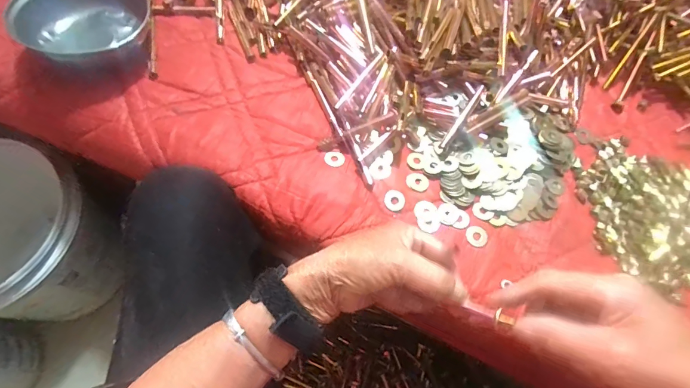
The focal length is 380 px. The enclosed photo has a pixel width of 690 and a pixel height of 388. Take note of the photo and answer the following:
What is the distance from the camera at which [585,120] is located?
47.2cm

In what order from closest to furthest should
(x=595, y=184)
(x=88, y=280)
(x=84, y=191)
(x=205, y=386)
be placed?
(x=205, y=386), (x=595, y=184), (x=84, y=191), (x=88, y=280)

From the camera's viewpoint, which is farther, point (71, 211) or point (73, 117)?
point (71, 211)

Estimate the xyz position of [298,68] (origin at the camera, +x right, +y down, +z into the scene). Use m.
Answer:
(-0.057, -0.154, 0.470)

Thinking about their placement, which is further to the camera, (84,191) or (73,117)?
(84,191)

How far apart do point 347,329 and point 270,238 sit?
325 millimetres

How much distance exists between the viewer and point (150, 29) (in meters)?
0.46

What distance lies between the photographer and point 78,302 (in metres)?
0.69

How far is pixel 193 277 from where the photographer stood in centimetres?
35.1

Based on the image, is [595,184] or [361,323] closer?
[595,184]

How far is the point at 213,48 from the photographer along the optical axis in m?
0.47

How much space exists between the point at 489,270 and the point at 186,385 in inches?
11.05

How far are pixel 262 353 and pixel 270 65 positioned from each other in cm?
33.2

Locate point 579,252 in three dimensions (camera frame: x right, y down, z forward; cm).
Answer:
(24.2, 6.0, 39.7)

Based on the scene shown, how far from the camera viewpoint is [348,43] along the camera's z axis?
0.45 meters

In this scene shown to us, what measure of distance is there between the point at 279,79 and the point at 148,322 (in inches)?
11.58

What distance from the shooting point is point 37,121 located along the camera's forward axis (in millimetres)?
447

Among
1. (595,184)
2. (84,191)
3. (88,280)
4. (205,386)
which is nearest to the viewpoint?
(205,386)

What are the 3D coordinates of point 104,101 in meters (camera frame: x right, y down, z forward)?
(-0.264, -0.101, 0.422)

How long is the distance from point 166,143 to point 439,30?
332 millimetres

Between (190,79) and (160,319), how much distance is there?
266mm

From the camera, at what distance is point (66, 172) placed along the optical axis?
1.813ft

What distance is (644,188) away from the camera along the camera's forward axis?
1.335 feet
